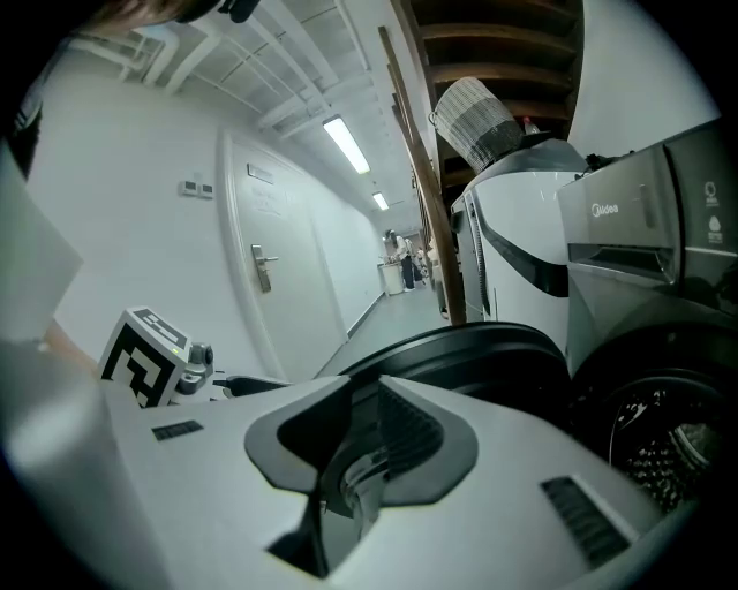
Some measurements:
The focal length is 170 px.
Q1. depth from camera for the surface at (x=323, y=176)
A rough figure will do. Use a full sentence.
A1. In this image, the depth of the surface at (x=323, y=176) is roughly 2.2 m.

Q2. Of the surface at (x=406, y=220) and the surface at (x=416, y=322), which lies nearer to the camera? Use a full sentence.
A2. Of the surface at (x=416, y=322) and the surface at (x=406, y=220), the one nearer the lens is the surface at (x=416, y=322).

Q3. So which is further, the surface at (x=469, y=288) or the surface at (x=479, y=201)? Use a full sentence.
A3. Between the surface at (x=469, y=288) and the surface at (x=479, y=201), the more distant from the lens is the surface at (x=469, y=288).

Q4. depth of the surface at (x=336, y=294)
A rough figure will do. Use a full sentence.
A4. The surface at (x=336, y=294) appears at a camera distance of 2.0 m.

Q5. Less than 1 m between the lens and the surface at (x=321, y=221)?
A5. No.

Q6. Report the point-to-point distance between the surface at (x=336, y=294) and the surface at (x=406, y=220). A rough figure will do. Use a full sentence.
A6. The distance of the surface at (x=336, y=294) from the surface at (x=406, y=220) is about 3.1 m.

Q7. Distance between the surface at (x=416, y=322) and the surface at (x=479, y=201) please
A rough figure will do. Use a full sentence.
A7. A string stretched from the surface at (x=416, y=322) to the surface at (x=479, y=201) would measure 1.7 m.

